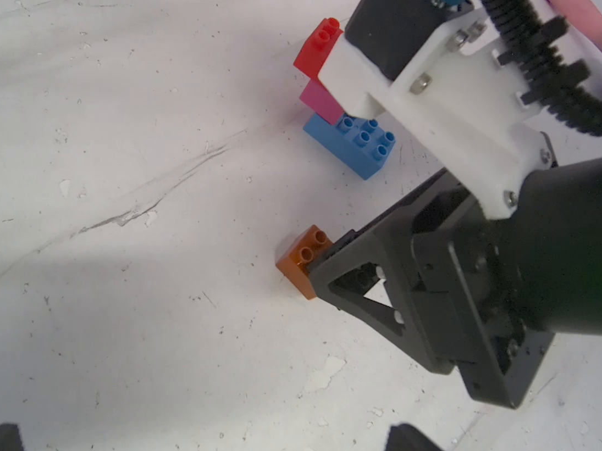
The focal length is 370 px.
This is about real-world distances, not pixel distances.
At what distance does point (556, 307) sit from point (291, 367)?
13.0 cm

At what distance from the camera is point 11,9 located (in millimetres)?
221

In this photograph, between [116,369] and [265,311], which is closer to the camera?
[116,369]

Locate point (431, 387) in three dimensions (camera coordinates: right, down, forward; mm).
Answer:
(82, 101, 271)

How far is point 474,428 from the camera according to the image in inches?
10.88

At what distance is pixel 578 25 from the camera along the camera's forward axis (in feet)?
1.79

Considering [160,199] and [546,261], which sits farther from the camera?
[160,199]

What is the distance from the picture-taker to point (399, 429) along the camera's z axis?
0.329ft

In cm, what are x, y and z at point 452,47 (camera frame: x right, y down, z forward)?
(5.4, -6.3, 16.1)

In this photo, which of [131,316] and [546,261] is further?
[131,316]

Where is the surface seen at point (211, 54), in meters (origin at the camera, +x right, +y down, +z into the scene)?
(-0.072, -0.126, 0.288)

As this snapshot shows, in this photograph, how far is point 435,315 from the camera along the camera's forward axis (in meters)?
0.17

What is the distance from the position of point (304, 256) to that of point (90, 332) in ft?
0.45

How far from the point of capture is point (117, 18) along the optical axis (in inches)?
10.20

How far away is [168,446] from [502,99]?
0.685 ft

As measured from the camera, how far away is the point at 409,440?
0.313ft

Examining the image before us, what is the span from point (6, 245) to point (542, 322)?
0.25m

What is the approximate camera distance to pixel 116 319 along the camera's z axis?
0.19m

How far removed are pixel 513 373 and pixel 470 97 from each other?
0.333ft

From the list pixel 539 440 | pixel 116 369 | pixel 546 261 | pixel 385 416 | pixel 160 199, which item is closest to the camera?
pixel 546 261

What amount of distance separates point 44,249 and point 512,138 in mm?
226

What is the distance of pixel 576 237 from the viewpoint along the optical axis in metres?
0.15

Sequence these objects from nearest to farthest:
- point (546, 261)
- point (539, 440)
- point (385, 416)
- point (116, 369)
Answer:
1. point (546, 261)
2. point (116, 369)
3. point (385, 416)
4. point (539, 440)
